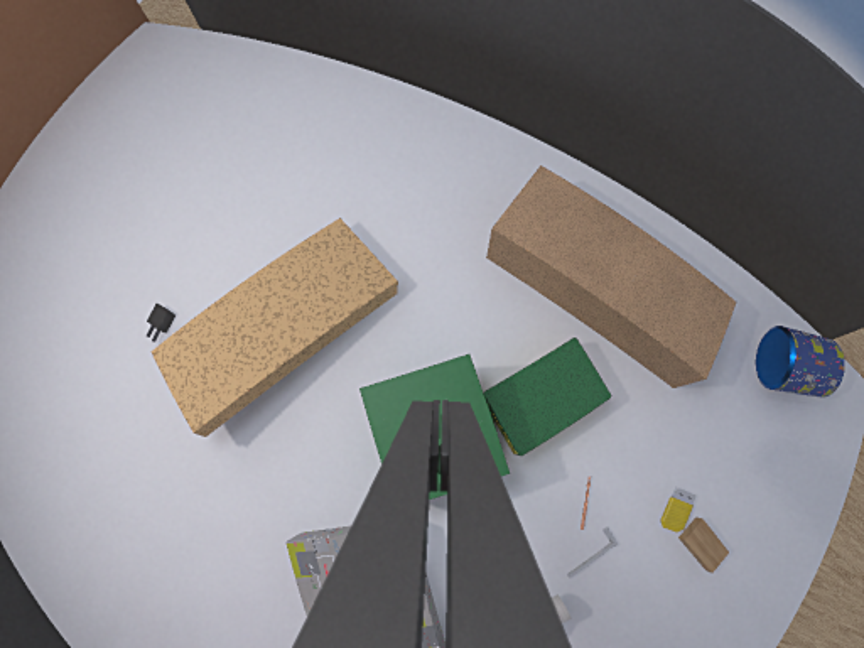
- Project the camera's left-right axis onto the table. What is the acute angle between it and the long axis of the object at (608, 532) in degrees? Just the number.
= 32
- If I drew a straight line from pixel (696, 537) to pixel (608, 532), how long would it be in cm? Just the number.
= 10.5
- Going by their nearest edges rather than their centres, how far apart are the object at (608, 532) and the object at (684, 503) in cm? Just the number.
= 5.2
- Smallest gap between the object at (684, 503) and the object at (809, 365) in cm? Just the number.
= 15.0
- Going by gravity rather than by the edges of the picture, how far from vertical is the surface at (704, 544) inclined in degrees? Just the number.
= 89
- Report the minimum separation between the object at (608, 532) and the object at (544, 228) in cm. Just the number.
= 16.3
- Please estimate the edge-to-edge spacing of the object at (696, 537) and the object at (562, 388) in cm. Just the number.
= 18.1
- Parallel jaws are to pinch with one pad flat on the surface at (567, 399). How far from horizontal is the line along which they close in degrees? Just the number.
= 90
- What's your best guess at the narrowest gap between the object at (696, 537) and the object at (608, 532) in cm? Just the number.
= 7.6
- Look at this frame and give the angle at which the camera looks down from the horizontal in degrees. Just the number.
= 74
